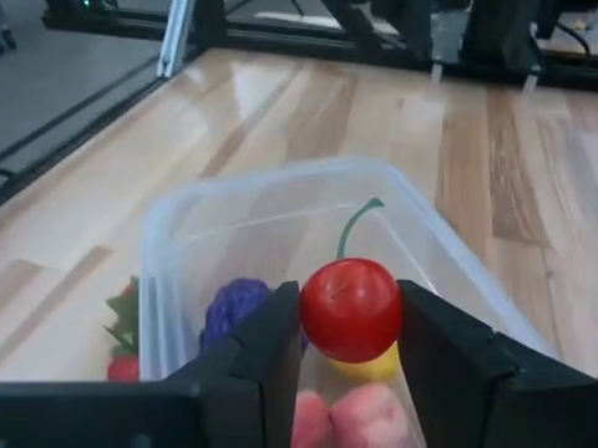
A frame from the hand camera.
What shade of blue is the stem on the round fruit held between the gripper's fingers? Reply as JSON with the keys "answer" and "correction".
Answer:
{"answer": null, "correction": "The stem isn't blue; it is green."}
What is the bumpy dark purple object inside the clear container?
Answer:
It looks like a bunch of grapes.
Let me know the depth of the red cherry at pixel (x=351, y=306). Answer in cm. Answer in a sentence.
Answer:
I'd estimate 9.2 cm.
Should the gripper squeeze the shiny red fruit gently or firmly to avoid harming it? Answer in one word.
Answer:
Gently
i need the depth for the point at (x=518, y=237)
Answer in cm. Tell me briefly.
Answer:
Depth: 28.2 cm.
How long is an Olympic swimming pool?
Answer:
50 metres
